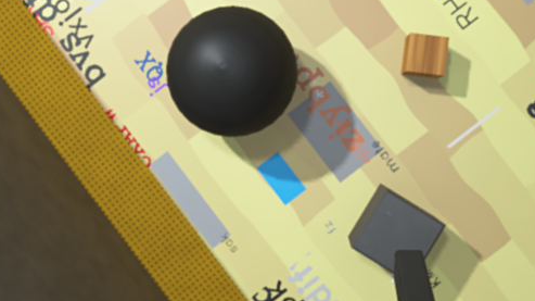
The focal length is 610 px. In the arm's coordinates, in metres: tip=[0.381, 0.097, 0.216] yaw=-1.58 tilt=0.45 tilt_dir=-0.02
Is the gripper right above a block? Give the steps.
Block: pixel (393, 228)
Spot straight below the gripper: (388, 185)
Offset right in the picture ≈ -0.002 m
Offset up in the picture ≈ -0.018 m
Picture right, in the arm's axes = (cos(yaw), sin(yaw)) = (cos(-1.58), sin(-1.58)) = (-0.009, -1.000)
Picture up, in the arm's axes = (-sin(yaw), cos(yaw)) = (1.000, -0.009)
Move = offset right · picture right + offset up · picture up = -0.002 · (-0.009, -1.000) + (-0.018) · (1.000, -0.009) = (-0.018, 0.002) m
Target = tip + move = (0.381, 0.097) + (-0.018, 0.002) = (0.363, 0.099) m
Distance to move = √((-0.018)² + 0.002²) = 0.018 m
Lined up (within 0.02 m)? 0.018 < 0.02, so yes
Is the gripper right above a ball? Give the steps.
Ball: pixel (231, 71)
Spot straight below the gripper: (388, 185)
Offset right in the picture ≈ -0.079 m
Offset up in the picture ≈ 0.059 m
Picture right, in the arm's axes = (cos(yaw), sin(yaw)) = (cos(-1.58), sin(-1.58)) = (-0.009, -1.000)
Picture up, in the arm's axes = (-sin(yaw), cos(yaw)) = (1.000, -0.009)
Move = offset right · picture right + offset up · picture up = -0.079 · (-0.009, -1.000) + 0.059 · (1.000, -0.009) = (0.060, 0.078) m
Target = tip + move = (0.381, 0.097) + (0.060, 0.078) = (0.441, 0.175) m
Distance to move = √(0.060² + 0.078²) = 0.098 m
Lined up (within 0.02 m)? 0.098 ≥ 0.02, so no
